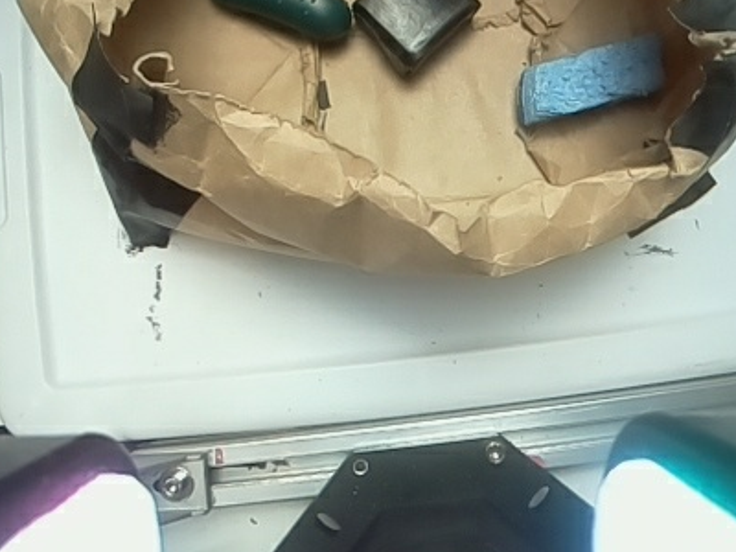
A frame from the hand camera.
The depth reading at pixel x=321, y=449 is 11.0 in.
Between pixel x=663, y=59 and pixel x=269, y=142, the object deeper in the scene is pixel x=663, y=59.
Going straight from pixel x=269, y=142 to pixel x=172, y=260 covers 5.1 in.
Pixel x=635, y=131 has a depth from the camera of 11.2 in.
